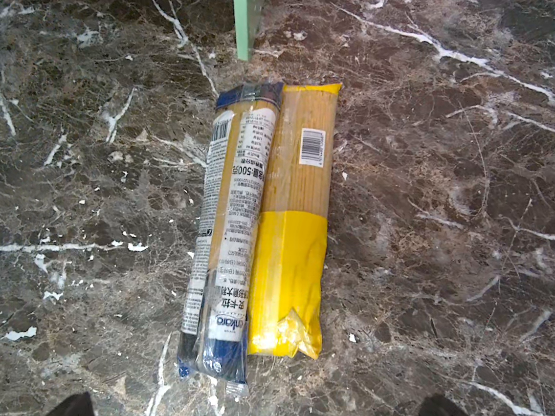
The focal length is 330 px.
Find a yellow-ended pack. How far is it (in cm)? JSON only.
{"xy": [295, 205], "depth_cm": 31.6}
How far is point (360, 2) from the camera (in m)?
0.415
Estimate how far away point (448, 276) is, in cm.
33.1
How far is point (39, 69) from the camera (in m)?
0.401
